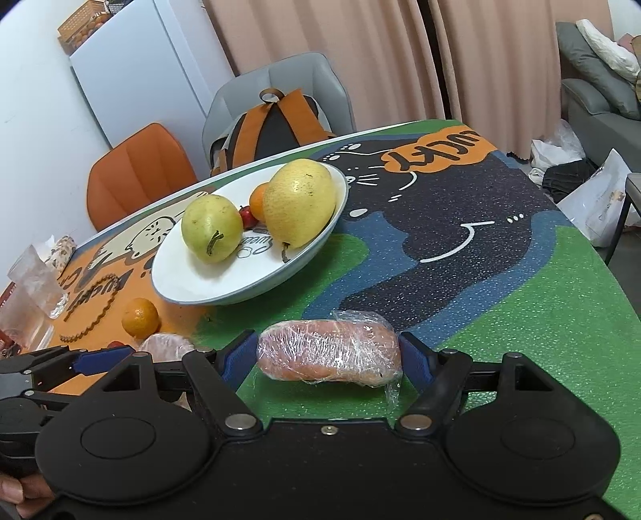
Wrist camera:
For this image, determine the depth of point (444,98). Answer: roughly 1.316 metres
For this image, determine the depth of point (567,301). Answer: roughly 0.149 metres
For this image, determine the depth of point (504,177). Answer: roughly 0.262 metres
